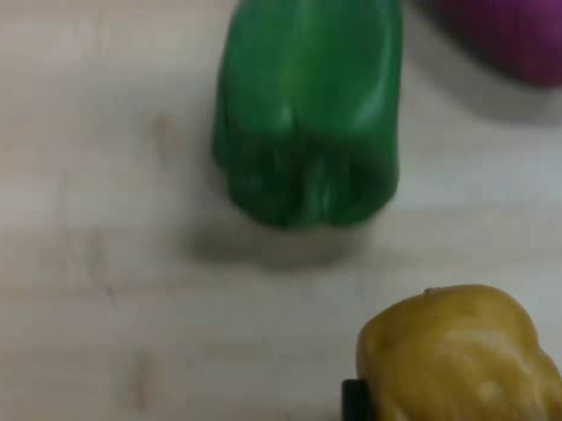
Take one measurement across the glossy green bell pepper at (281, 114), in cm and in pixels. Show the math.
Real span ≈ 6.2 cm
Opposite edges: (214, 114), (397, 114)
Apparent span = 397 − 214 = 183 px
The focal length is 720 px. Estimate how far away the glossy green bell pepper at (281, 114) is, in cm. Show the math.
Distance = focal length × real span ÷ apparent span = 720 × 6.2 ÷ 183 = 24.4 cm
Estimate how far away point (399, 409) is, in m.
0.15
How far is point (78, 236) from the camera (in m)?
0.29
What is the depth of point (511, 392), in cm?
15.3
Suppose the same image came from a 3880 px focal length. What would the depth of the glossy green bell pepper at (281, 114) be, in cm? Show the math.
Distance = focal length × real span ÷ apparent span = 3880 × 6.2 ÷ 183 = 131.5 cm
